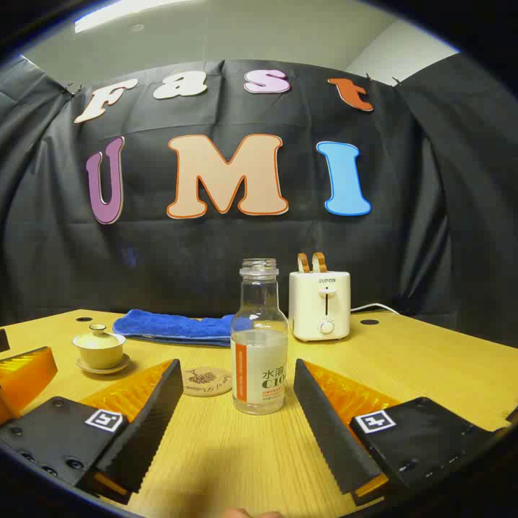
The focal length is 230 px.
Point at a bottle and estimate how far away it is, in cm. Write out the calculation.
Position in the image: (260, 321)
Endpoints: (231, 336), (287, 336)
Apparent size = 287 − 231 = 56 px
Physical size ≈ 5.7 cm
Depth = focal length × physical size ÷ apparent size = 230 × 5.7 ÷ 56 = 23.4 cm
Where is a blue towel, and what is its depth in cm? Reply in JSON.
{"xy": [142, 324], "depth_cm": 48.0}
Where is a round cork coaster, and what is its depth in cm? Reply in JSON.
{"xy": [208, 382], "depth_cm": 29.1}
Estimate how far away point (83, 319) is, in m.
0.585
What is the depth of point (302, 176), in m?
0.620
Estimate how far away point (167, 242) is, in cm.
64.4
